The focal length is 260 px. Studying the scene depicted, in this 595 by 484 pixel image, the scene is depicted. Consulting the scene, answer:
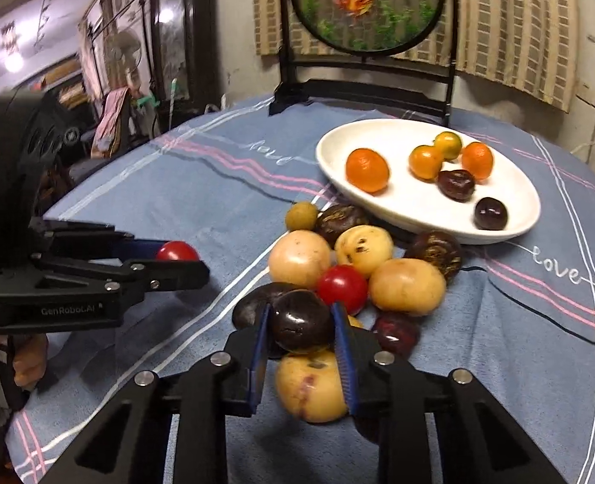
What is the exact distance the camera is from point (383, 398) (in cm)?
6.0

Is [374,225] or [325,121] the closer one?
[374,225]

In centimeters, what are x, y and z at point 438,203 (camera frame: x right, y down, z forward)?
(13.8, -3.7, 22.7)

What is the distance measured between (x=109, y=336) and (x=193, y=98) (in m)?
1.595

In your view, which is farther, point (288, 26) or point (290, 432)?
point (288, 26)

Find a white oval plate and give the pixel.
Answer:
(414,209)

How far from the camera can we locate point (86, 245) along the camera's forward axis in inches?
5.24

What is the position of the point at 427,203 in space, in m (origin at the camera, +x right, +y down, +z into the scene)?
(0.125, -0.037, 0.229)

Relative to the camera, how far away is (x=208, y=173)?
304 millimetres

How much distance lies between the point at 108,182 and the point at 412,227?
1.368 ft

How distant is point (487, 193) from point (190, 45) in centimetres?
161.5

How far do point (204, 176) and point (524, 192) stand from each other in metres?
0.378

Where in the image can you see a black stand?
(366, 92)

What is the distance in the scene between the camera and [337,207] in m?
0.214

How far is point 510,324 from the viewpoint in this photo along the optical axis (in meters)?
0.131

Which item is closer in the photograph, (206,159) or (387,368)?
(387,368)

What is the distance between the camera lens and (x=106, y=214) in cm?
26.7

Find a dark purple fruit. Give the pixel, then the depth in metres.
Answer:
[301, 320], 0.104 metres

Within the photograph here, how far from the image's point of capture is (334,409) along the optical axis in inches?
3.75

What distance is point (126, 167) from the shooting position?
0.357 m
